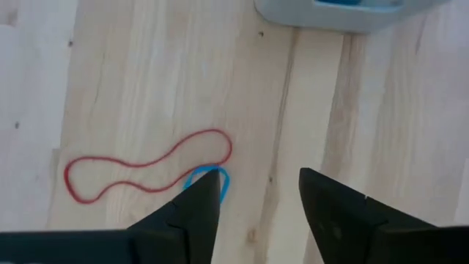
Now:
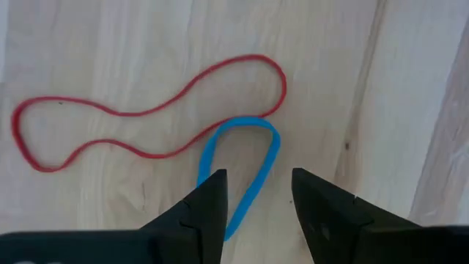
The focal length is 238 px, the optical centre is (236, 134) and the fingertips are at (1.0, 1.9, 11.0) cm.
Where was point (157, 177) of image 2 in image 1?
[155, 203]
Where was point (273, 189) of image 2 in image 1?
[227, 207]
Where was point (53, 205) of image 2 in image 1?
[88, 224]
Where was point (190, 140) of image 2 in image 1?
[176, 180]
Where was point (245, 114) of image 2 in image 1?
[208, 163]
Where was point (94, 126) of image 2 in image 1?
[116, 173]
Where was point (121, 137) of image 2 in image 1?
[132, 179]
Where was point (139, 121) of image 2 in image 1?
[143, 169]
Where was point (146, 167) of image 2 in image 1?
[148, 198]
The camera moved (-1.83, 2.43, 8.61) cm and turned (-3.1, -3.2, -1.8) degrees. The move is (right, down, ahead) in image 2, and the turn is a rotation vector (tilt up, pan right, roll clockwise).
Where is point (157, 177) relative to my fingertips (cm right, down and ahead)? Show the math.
In image 1: (155, 203)
Lens distortion: small, but the shift is too small to rely on once the turn is undone
Depth by eye ~ 12.9 cm
Right of the camera = (x - centre x) * depth / focal length = (157 - 236) * 12.9 / 238 = -4.3 cm
Down from the camera = (y - centre y) * depth / focal length = (177 - 134) * 12.9 / 238 = 2.3 cm
Offset = (right, down, depth) - fingertips = (-4.3, 2.3, 12.9) - (1.0, 1.9, 11.0) = (-5.3, 0.4, 1.9) cm
If I closed now, would that point be between the fingertips? no
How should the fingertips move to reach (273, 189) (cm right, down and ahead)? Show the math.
In image 1: (227, 207)
Lens distortion: small
Corrected for the turn = (227, 207) rotated by (3.1, 3.2, 1.8) degrees = (238, 193)
Disparity in x = 238 - 273 = -35 px
Pixels from centre = 238 - 236 = 2 px
Depth = (focal length * move right - pixels from centre * move ahead) / disparity = (238 * (-1.83) - 2 * 8.61) / (-35) = (-435.54 - 17.22) / (-35) = -452.76 / (-35) = 12.9 cm
Right of the camera = (x - centre x) * depth / focal length = (273 - 236) * 12.9 / 238 = 2.0 cm
Down from the camera = (y - centre y) * depth / focal length = (189 - 134) * 12.9 / 238 = 3.0 cm
Offset = (right, down, depth) - fingertips = (2.0, 3.0, 12.9) - (1.0, 1.9, 11.0) = (1.0, 1.1, 1.9) cm
If I closed now, would that point be between the fingertips? maybe
